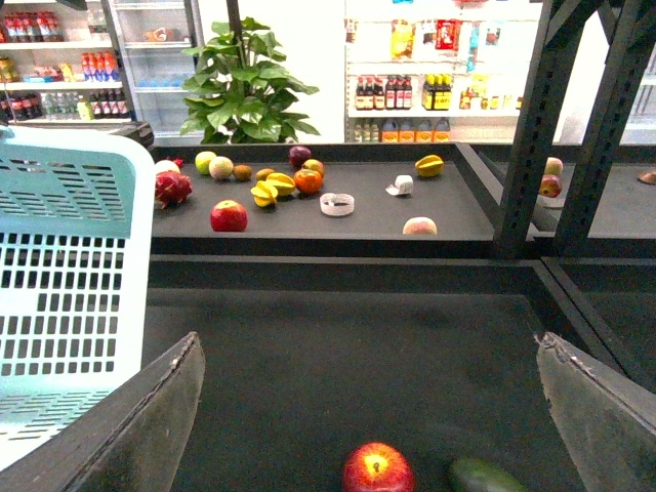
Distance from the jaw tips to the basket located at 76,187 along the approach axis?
The basket: 31.9 centimeters.

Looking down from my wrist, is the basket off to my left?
yes

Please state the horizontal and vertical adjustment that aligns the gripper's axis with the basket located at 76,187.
Move the gripper 27.0 centimeters to the left and 8.3 centimeters down.

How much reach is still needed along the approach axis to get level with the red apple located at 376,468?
Roughly 19.1 centimeters.

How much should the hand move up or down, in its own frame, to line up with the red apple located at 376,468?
Estimate: 36.2 centimeters down.

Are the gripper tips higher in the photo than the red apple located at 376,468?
Yes.

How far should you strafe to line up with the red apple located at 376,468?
About 4.4 centimeters to the right.

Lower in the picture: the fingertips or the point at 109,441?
The point at 109,441 is lower in the picture.

